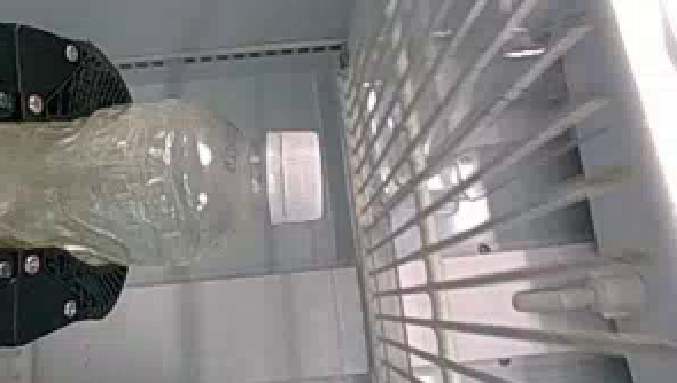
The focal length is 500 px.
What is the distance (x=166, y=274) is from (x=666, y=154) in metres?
0.384

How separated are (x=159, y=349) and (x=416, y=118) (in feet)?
0.901

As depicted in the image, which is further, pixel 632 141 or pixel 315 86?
pixel 315 86

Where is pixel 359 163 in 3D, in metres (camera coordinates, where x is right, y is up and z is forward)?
(0.016, 0.023, 0.412)

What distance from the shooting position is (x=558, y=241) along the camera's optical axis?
43.8 cm

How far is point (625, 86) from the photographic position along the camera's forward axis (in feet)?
0.303

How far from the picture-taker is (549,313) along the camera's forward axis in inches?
16.10

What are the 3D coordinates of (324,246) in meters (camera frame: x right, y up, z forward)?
(-0.013, -0.047, 0.433)

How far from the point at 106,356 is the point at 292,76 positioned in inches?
11.22

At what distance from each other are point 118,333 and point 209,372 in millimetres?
80

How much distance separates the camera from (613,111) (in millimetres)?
96

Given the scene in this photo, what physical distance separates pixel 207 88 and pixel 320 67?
104mm

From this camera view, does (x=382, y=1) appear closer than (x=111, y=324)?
Yes

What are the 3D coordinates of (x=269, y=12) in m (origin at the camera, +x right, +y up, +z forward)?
(-0.053, 0.136, 0.372)

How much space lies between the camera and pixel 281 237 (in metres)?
0.430

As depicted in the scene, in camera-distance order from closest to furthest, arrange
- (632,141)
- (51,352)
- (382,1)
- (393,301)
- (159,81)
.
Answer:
1. (632,141)
2. (382,1)
3. (393,301)
4. (51,352)
5. (159,81)

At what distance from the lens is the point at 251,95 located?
0.448 meters

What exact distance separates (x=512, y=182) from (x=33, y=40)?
1.308 ft

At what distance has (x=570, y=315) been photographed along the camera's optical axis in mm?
416

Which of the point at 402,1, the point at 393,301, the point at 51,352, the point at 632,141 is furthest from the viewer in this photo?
the point at 51,352

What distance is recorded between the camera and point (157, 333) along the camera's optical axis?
38.5 centimetres

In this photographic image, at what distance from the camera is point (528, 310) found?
41.3 cm

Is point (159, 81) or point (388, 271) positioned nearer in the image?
point (388, 271)
